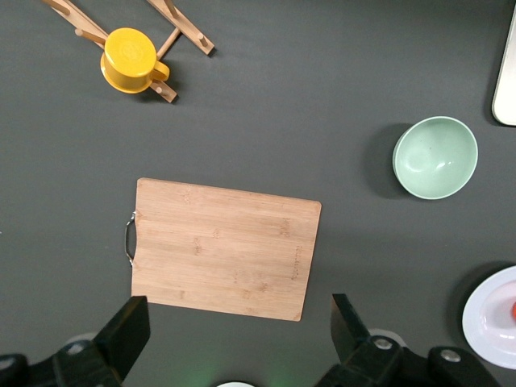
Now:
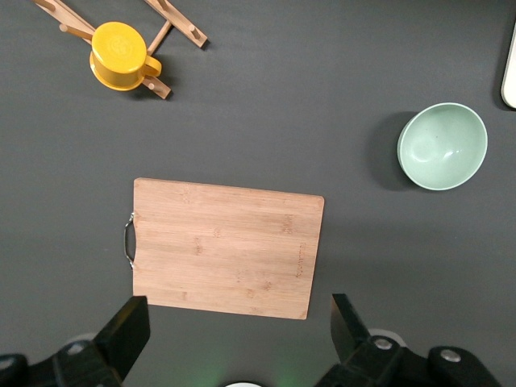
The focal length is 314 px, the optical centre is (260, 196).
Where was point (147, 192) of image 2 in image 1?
[150, 192]
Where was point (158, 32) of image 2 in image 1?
[167, 38]
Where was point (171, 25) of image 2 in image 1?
[180, 32]
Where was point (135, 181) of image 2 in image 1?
[139, 180]
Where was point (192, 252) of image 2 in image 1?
[191, 252]
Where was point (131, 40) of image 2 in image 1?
[142, 46]
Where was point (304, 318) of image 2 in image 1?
[298, 319]
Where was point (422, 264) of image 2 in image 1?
[414, 271]
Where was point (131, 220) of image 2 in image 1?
[132, 219]
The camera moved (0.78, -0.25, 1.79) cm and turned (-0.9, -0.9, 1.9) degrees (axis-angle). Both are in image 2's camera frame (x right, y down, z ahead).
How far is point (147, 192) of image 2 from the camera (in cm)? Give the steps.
Same point in image 1: (150, 192)
Lens distortion: small
Without the rotation = (150, 192) rotated by (0.9, 0.9, -1.9) degrees = (155, 191)
Shift in x = 155 − 147 = 8 px, too small to triangulate
Depth ≈ 54.1 cm
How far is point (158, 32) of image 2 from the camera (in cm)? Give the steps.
Same point in image 1: (167, 38)
Lens distortion: small
Without the rotation = (167, 38) rotated by (0.9, 0.9, -1.9) degrees = (166, 36)
Shift in x = 166 − 158 = 8 px, too small to triangulate
Depth ≈ 49.7 cm
